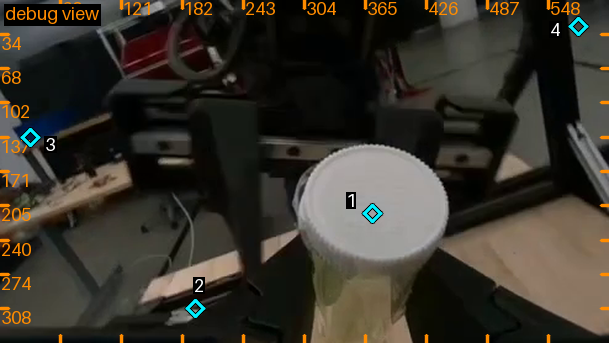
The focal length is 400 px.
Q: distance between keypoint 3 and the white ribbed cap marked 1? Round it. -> 515 centimetres
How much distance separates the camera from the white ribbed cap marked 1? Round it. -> 7 centimetres
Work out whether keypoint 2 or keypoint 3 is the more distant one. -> keypoint 3
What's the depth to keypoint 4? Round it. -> 471 centimetres
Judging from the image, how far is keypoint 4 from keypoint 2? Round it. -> 573 centimetres
